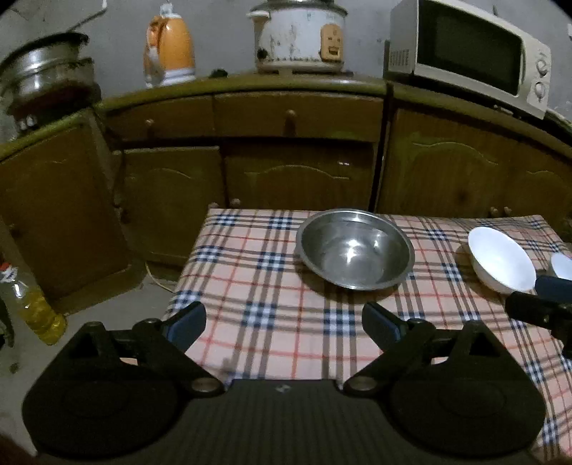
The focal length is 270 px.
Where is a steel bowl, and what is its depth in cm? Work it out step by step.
Location: (356, 249)
Edges: (297, 230), (412, 269)
Apparent size = √((412 − 297)² + (269 − 230)²) = 121 px
True size ≈ 17.3 cm
Distance from the camera = focal length × true size ÷ apparent size = 270 × 17.3 ÷ 121 = 38.6 cm
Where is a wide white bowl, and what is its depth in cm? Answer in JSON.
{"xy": [501, 259], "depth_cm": 37.4}
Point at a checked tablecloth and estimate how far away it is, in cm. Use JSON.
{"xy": [268, 315], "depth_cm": 33.3}
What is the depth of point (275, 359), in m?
0.284
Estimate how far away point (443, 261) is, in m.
0.403
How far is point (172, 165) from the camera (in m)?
0.657
